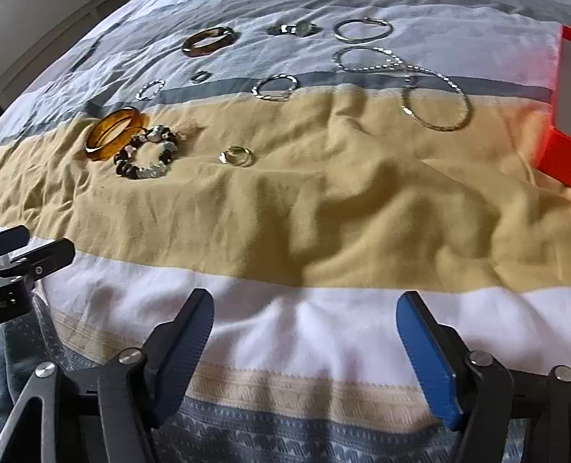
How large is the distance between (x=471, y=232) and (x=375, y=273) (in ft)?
0.20

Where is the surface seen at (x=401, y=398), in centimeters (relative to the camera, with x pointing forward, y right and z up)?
(10.9, 4.6, -6.9)

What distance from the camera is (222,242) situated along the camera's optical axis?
17.7 cm

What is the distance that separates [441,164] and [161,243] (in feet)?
0.60

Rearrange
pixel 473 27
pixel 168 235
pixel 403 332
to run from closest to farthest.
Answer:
pixel 403 332 → pixel 168 235 → pixel 473 27

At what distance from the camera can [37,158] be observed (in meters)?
0.34

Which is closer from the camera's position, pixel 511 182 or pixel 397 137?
pixel 511 182

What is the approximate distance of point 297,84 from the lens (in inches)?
9.97

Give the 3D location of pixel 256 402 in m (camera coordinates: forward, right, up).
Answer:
(0.130, -0.014, -0.080)

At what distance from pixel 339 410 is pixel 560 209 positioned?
16.7cm

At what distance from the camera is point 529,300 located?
0.12 metres

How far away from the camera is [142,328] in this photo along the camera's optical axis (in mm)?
156

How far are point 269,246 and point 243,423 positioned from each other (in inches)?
3.74

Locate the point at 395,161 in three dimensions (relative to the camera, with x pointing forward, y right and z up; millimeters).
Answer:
(171, 63, 40)

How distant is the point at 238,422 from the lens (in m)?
0.12

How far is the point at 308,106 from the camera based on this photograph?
23.2 cm

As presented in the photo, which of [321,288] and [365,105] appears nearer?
[321,288]

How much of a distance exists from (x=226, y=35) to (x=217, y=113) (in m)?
0.19

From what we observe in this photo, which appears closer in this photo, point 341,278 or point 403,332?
point 403,332

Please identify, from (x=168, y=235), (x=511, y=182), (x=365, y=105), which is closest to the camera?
(x=511, y=182)

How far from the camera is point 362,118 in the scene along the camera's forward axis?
21.2 centimetres

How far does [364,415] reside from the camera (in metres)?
0.11

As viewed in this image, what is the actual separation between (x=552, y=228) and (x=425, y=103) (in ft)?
0.44
